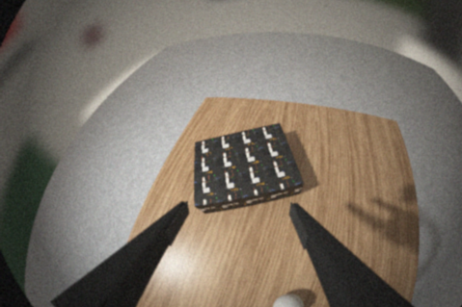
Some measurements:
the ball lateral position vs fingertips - Right 76mm.
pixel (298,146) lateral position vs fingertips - Right 151mm.
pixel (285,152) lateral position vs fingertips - Right 95mm.
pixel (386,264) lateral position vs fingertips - Right 324mm.
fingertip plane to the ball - 35mm.
